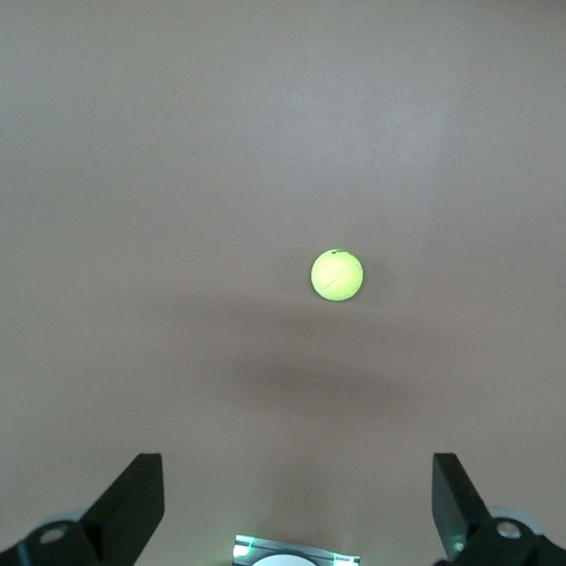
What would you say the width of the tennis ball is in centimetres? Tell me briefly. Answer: It's about 6.8 centimeters across.
